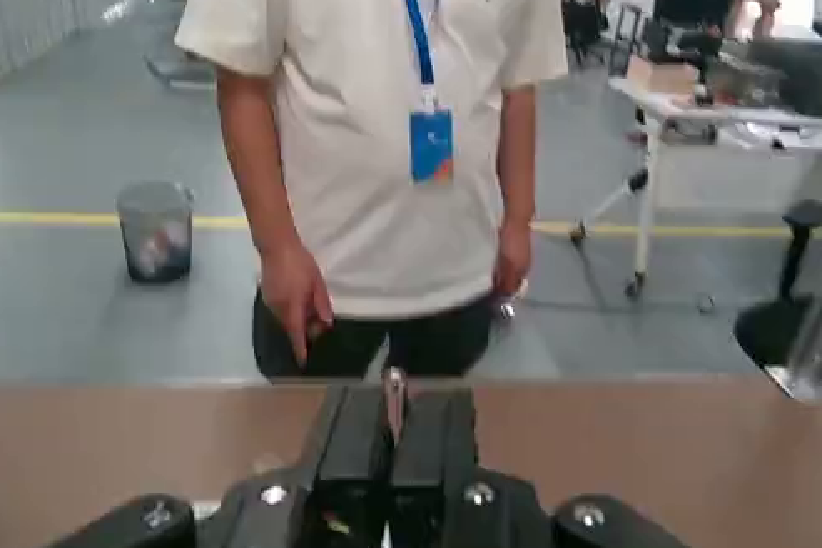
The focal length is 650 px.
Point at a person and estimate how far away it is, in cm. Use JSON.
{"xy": [385, 96], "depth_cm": 77.2}
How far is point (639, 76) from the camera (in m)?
2.509
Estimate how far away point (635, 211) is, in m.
3.296
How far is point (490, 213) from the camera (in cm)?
92.0
